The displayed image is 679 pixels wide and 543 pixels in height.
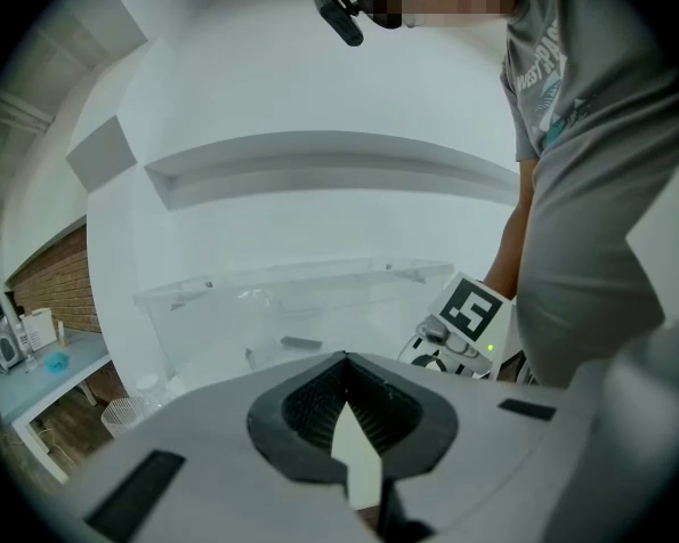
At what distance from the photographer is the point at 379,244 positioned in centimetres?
65.1

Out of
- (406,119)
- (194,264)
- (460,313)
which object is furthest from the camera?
(194,264)

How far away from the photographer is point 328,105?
1.317ft

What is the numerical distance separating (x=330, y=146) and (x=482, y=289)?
59.3 cm

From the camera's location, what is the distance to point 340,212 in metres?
0.605

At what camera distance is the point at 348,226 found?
24.36 inches

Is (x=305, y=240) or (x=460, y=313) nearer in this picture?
(x=460, y=313)

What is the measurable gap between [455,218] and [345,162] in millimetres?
572

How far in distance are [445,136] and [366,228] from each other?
1.622 feet

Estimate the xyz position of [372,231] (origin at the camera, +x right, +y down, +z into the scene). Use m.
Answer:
(0.126, -0.155, 0.638)

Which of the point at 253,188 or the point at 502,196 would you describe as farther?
the point at 502,196

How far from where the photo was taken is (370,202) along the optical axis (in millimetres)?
617

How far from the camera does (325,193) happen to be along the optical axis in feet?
1.910

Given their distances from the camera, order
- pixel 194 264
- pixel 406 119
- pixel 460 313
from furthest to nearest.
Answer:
pixel 194 264 > pixel 406 119 > pixel 460 313

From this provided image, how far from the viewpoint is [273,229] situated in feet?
1.882

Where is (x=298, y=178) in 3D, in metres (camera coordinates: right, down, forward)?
(-0.148, -0.328, 0.555)

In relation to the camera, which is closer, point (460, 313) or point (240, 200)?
point (460, 313)

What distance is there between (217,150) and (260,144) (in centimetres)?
14.4

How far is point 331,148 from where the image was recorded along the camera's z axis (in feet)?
1.694

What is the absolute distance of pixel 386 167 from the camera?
601 millimetres

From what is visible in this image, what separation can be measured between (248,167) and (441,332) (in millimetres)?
710

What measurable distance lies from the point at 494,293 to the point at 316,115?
1.986ft

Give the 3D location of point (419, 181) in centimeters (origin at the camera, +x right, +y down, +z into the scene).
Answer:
(33.9, -38.1, 63.6)
